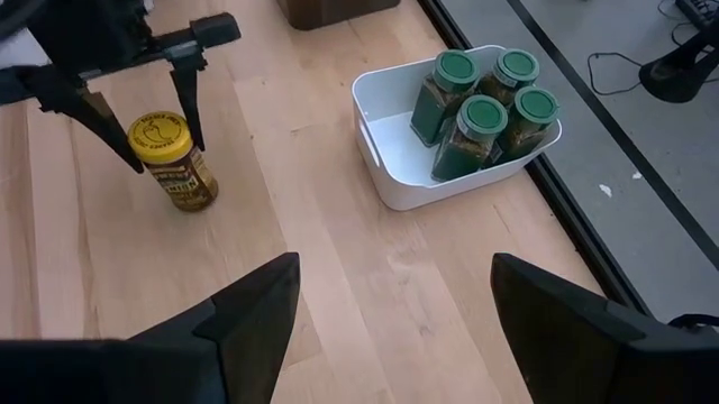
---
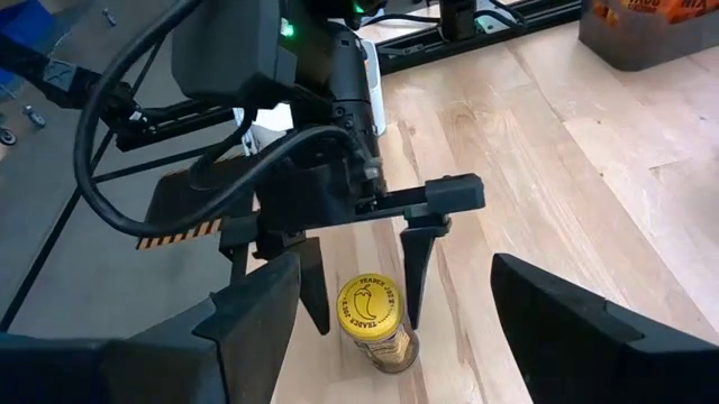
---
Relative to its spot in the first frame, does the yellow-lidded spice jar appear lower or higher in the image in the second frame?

lower

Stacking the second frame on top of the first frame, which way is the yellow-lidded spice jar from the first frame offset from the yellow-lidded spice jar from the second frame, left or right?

left

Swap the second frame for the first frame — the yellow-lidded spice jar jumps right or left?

left

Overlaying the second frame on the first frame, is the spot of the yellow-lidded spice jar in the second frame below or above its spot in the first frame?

below

